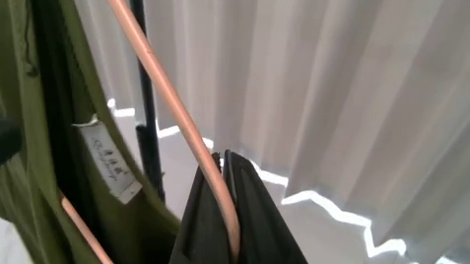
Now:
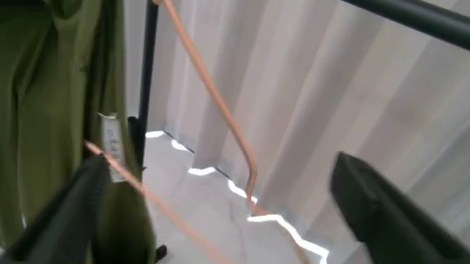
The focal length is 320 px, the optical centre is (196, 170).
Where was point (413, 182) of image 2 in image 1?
[455, 137]
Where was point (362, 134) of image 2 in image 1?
[388, 94]
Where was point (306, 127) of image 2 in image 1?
[326, 97]
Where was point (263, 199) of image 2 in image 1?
[293, 179]
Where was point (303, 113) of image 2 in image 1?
[321, 83]
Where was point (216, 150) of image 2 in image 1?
[234, 137]
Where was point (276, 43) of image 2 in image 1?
[279, 14]
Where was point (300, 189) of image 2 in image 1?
[329, 163]
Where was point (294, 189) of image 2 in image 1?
[323, 164]
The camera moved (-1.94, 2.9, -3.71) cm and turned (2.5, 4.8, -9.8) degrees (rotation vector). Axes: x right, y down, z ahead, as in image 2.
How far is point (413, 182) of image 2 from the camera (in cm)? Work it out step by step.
Match in image 1: (455, 137)
Lens distortion: too large to triangulate
Depth by eye ≈ 101.7 cm
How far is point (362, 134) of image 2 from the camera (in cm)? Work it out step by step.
Match in image 1: (388, 94)
Lens distortion: small
With the camera's turn undone = (388, 94) rotated by (-2.5, -4.8, 9.8) degrees = (360, 141)
Parallax in y = 141 − 134 = 7 px, too small to triangulate
Depth by eye ≈ 110.8 cm
